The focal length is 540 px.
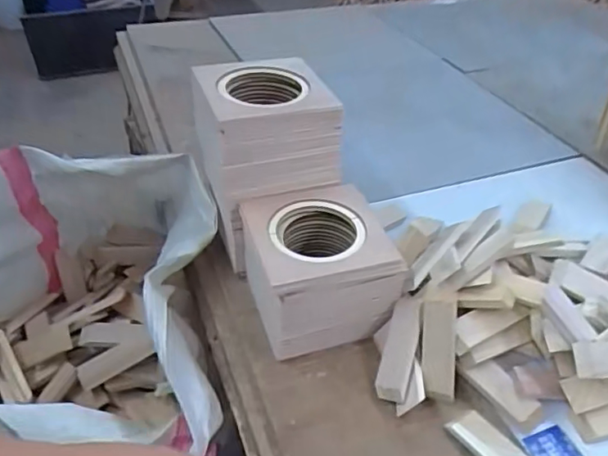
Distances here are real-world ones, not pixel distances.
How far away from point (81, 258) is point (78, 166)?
0.765 feet

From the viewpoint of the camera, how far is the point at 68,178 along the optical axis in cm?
62.6

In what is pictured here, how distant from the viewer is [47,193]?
0.66 meters

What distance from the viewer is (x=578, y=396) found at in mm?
460

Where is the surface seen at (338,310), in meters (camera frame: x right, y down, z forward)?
(0.032, 0.077, 0.510)

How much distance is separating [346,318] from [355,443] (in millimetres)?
110

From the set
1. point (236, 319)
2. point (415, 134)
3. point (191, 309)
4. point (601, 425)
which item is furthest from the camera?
point (415, 134)

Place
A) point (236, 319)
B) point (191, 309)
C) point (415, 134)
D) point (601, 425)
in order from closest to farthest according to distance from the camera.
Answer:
point (601, 425)
point (236, 319)
point (191, 309)
point (415, 134)

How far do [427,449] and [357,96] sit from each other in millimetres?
767

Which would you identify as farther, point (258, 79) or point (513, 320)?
point (258, 79)

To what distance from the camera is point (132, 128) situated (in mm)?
1054

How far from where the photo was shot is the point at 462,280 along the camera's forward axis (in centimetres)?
52.6

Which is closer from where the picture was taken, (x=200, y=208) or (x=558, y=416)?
(x=558, y=416)

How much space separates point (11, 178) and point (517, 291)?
55.0 centimetres

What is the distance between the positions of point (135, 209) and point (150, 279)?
0.25 m

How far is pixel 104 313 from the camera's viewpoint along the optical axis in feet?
2.33

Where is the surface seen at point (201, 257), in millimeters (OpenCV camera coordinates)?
(-121, 35, 652)

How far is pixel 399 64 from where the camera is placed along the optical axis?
1137 mm

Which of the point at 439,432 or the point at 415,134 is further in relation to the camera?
the point at 415,134

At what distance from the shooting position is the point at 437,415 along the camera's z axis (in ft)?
1.61

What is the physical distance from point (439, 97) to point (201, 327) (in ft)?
2.14

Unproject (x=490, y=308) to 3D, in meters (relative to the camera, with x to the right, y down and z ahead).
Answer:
(0.173, 0.074, 0.501)

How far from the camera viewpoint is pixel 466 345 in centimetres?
49.0
